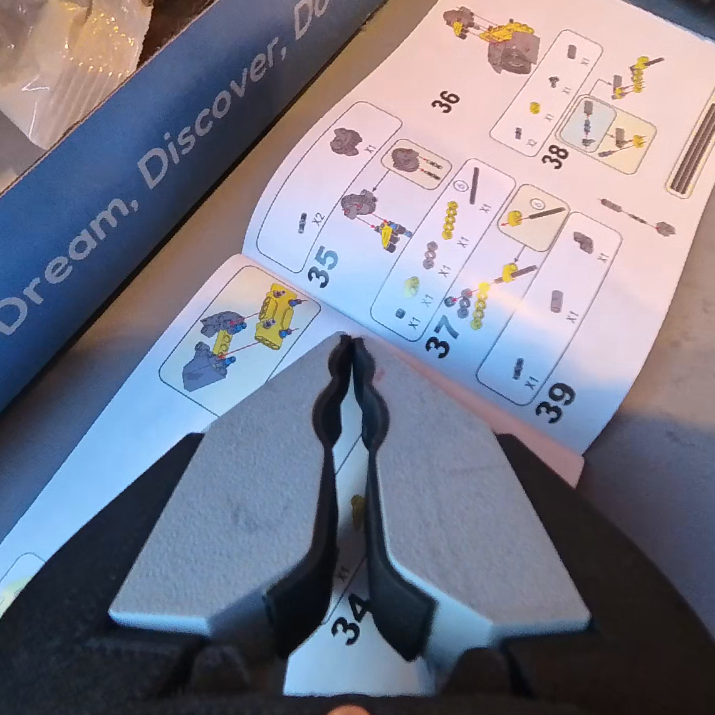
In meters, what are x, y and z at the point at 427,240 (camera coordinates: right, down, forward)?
(0.022, -0.036, 0.161)

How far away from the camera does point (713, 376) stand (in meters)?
0.162

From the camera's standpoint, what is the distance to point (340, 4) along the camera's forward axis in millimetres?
186

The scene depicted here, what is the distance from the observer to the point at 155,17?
18.8 centimetres

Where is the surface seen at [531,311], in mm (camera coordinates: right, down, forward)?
(52, -13, 153)

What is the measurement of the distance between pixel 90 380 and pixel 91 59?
8.8 cm

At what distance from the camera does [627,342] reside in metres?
0.149

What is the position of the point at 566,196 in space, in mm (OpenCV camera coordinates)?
(71, -54, 176)

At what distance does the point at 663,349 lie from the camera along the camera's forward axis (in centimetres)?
16.6

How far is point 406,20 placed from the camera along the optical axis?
0.212 meters

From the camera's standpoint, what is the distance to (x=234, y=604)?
6.4cm

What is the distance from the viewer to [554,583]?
0.220 feet

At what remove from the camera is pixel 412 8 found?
0.705 ft
